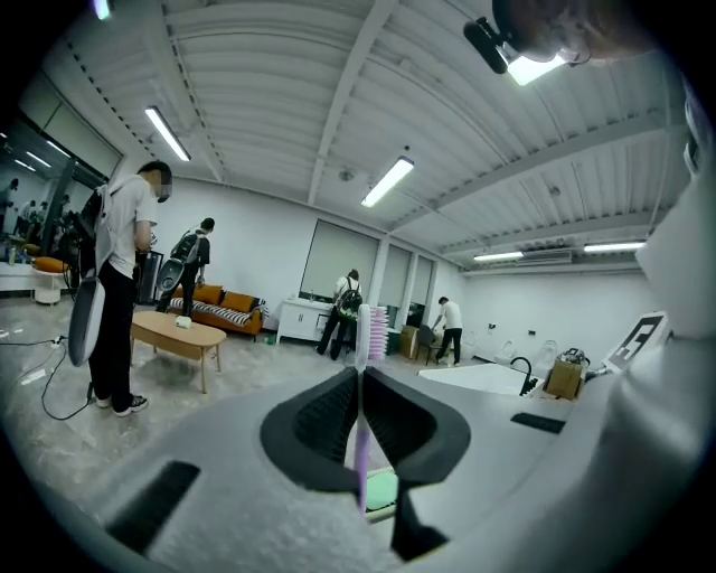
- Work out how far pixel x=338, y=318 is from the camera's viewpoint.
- 267 cm
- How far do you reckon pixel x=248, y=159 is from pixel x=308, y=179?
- 112 cm
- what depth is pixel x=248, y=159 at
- 219 cm
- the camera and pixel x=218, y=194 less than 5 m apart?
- Yes
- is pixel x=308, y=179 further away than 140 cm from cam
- Yes
